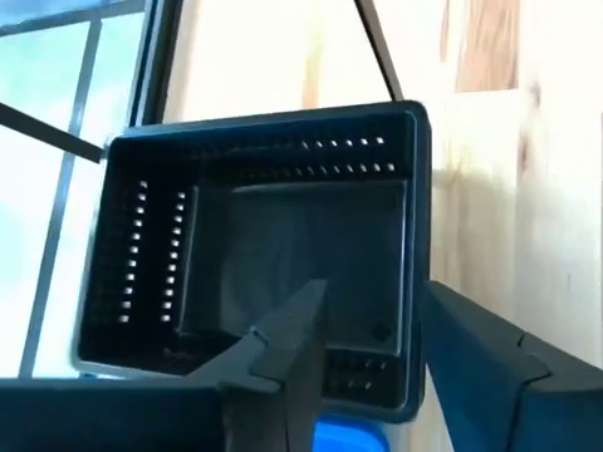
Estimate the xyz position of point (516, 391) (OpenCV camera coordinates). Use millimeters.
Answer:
(32, 25, 57)

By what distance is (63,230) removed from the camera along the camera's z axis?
1.58 m

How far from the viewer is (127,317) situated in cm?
23.9

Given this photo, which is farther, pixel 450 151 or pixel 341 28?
pixel 341 28

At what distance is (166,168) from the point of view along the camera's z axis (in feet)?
0.88

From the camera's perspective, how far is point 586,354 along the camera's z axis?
0.20 meters

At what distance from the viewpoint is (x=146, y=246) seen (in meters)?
0.25

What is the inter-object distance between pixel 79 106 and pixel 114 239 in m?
1.78

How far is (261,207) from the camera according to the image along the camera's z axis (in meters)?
0.26

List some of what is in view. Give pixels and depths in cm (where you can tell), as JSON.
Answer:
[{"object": "black basket", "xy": [293, 239], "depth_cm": 24.5}, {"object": "side wall", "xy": [416, 226]}]

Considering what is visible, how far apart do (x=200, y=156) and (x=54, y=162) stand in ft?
5.28

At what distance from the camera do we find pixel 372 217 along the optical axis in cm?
22.6

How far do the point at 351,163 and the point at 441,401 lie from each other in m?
0.15

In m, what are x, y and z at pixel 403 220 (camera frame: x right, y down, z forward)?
(0.056, -0.003, 0.217)

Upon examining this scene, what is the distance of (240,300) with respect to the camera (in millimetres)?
251

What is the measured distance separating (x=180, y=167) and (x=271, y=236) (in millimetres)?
72

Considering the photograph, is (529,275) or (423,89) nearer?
(529,275)

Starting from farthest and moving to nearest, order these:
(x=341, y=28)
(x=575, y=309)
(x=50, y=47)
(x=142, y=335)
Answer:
(x=50, y=47), (x=341, y=28), (x=142, y=335), (x=575, y=309)
